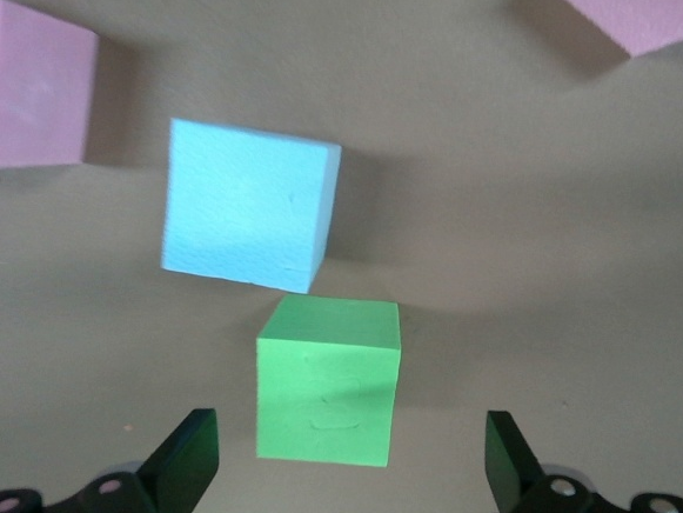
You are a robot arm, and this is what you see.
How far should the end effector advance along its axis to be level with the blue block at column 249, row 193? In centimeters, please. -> 2.0
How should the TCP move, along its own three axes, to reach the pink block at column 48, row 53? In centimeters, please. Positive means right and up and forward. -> -12.8, 14.7, 3.7
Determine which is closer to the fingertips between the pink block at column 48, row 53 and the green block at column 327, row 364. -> green block
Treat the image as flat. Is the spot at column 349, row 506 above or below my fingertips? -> below
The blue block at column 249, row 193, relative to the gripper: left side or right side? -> left
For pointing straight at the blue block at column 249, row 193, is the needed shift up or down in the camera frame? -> up
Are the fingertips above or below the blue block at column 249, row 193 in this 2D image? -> below
